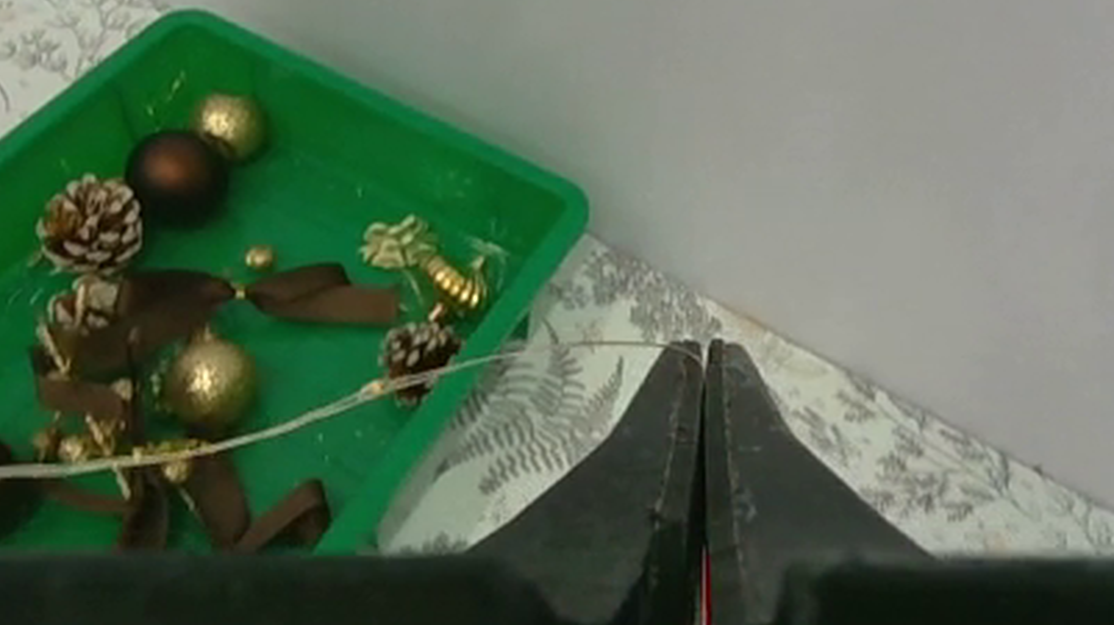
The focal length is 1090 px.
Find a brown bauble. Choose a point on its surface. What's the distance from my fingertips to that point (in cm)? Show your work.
Where the fingertips would meet: at (698, 376), depth ~ 14.9 cm
Brown bauble: at (179, 179), depth ~ 51.9 cm
Forward = object depth - fingertip depth = 51.9 - 14.9 = 37.0 cm
Right of the fingertips ~ -25.3 cm
Down from the fingertips ~ -4.6 cm
Distance = sqrt(forward**2 + right**2 + down**2) = sqrt(37.0**2 + (-25.3)**2 + (-4.6)**2) = 45.1 cm
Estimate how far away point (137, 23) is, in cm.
63.0
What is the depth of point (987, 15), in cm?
39.4
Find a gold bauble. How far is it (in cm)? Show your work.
Location: (229, 118)
Edges: (202, 99), (262, 145)
Size in pixels = sqrt((262 - 202)**2 + (145 - 99)**2) = 76 px
True size ~ 3.6 cm
Depth = focal length * true size / size in pixels = 1090 * 3.6 / 76 = 51.6 cm
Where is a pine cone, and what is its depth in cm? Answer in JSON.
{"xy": [93, 229], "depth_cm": 49.2}
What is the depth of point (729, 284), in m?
0.572
